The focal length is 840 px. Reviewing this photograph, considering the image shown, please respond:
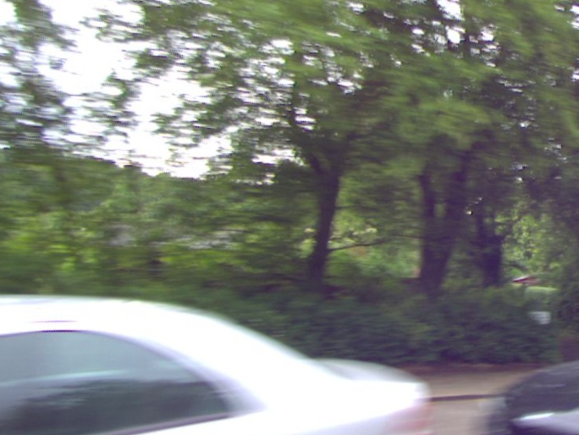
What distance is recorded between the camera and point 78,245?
57.9ft

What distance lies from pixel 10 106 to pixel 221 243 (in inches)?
167

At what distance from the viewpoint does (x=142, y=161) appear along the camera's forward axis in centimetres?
1726

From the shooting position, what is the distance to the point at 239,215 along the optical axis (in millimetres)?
19010

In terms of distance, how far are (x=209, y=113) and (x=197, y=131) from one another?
0.34 metres

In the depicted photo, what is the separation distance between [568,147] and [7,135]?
9.40m

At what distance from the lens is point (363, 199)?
64.9 feet

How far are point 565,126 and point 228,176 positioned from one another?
24.5ft

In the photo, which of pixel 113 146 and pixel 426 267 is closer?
pixel 113 146

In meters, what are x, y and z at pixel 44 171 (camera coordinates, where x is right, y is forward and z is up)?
(-4.30, 16.89, 0.75)

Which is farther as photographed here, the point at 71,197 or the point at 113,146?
the point at 113,146

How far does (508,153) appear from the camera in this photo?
1445 centimetres

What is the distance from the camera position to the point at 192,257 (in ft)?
57.2

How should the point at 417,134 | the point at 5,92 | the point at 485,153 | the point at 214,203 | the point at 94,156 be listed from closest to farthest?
1. the point at 417,134
2. the point at 485,153
3. the point at 5,92
4. the point at 214,203
5. the point at 94,156

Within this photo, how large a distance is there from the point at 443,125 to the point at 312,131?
224cm

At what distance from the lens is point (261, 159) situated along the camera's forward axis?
1594cm

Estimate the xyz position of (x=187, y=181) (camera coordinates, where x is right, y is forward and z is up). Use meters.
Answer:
(-1.93, 17.85, 0.65)

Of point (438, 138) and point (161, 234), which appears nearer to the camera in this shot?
point (438, 138)

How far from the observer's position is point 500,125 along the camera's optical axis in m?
15.1

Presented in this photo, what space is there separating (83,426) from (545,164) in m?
12.2

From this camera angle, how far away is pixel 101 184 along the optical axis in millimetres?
17001

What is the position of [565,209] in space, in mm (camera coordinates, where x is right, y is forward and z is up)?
(9887, 29307, 367)

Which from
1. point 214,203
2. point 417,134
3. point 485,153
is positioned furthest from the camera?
point 214,203
